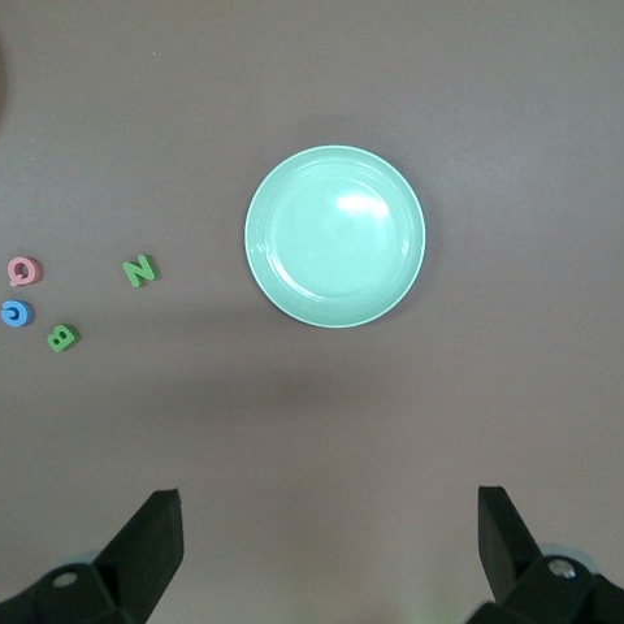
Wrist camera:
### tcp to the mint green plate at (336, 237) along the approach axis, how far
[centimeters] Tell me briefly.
42.2 centimeters along the approach axis.

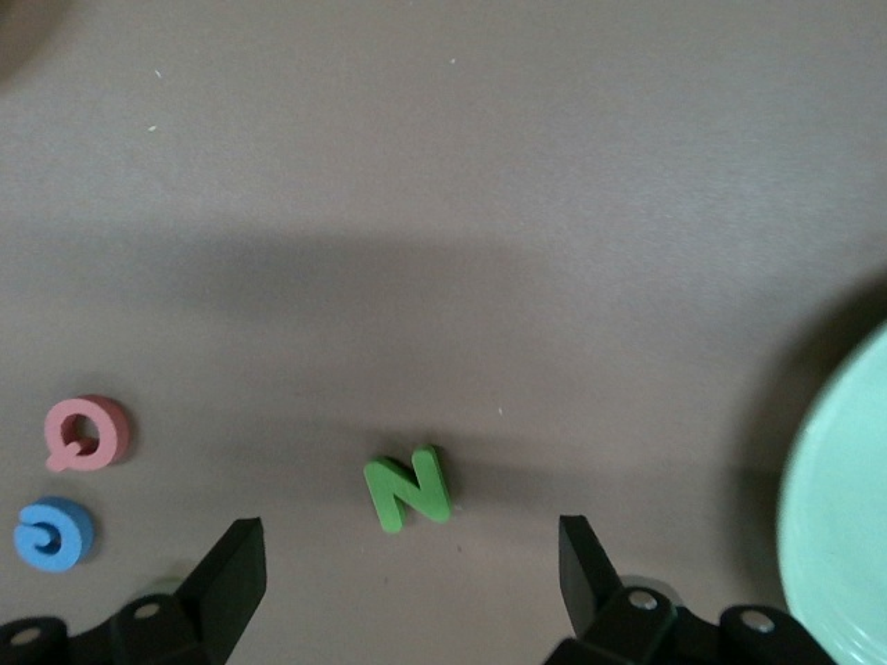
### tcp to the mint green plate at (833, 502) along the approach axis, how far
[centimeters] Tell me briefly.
3.7 centimeters along the approach axis.

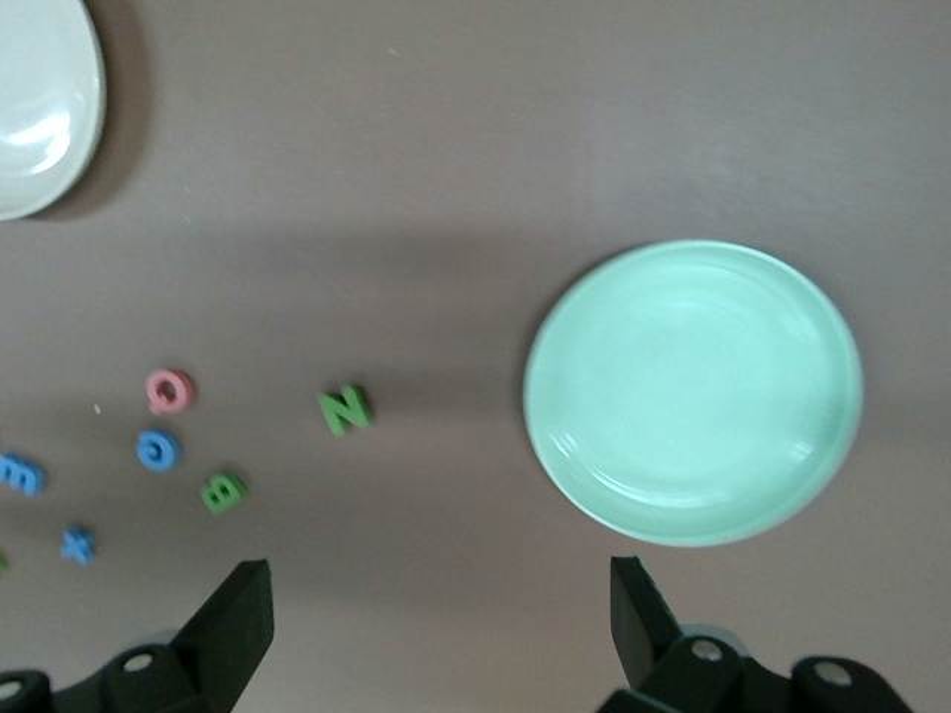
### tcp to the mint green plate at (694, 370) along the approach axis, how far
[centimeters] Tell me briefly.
21.1 centimeters along the approach axis.

